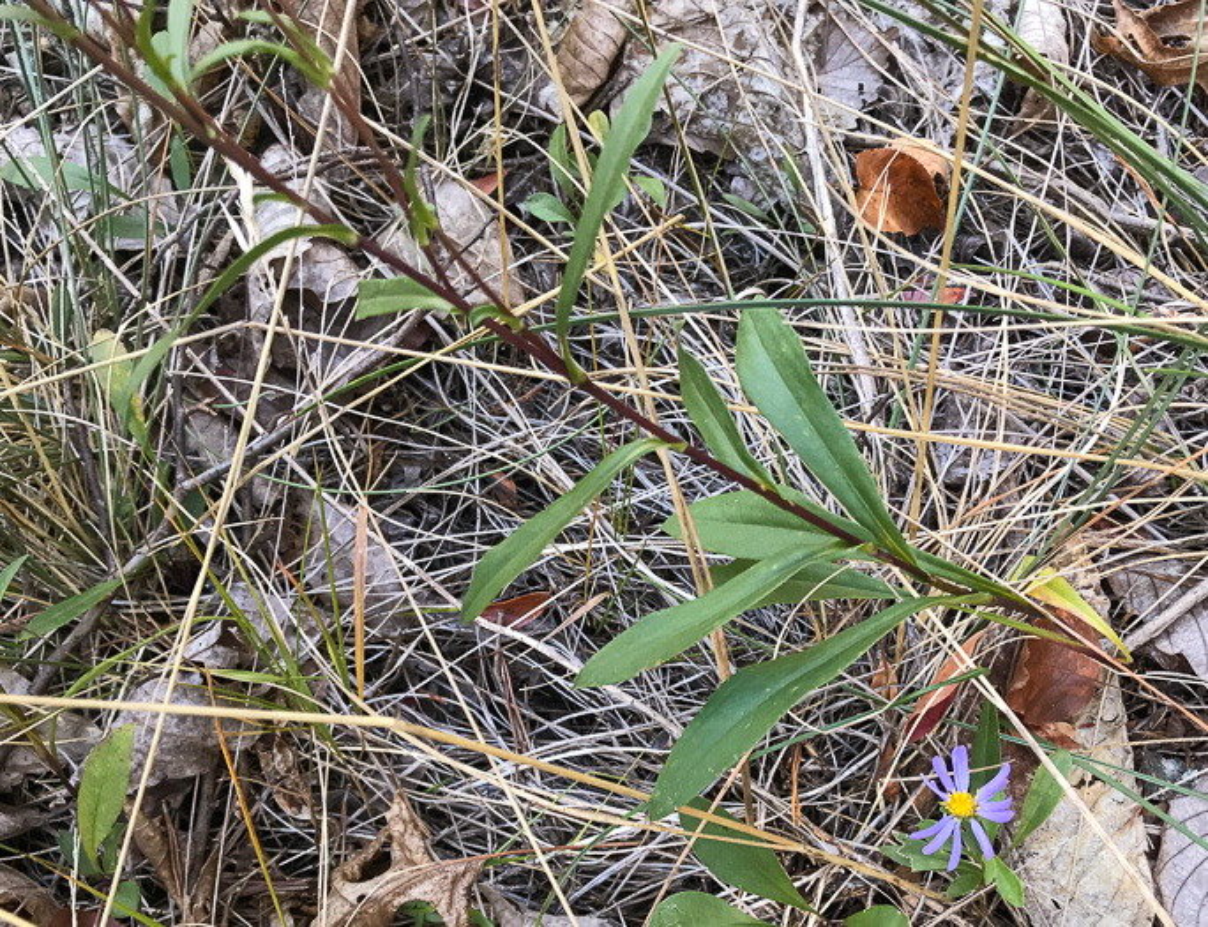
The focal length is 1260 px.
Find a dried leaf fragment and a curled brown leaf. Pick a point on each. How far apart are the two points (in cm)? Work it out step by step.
Dried leaf fragment: pixel (1053, 680), depth ≈ 32.4 cm
Curled brown leaf: pixel (901, 188), depth ≈ 38.7 cm
Difference across the image ≈ 14.2 cm
Depth difference = 38.7 − 32.4 = 6.3 cm
Straight-line distance = √(difference across the image² + depth difference²) = √(14.2² + 6.3²) = 15.5 cm
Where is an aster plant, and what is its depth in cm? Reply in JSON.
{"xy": [965, 807], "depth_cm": 29.4}
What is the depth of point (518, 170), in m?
0.407
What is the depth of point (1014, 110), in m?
0.405
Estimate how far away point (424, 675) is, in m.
0.361
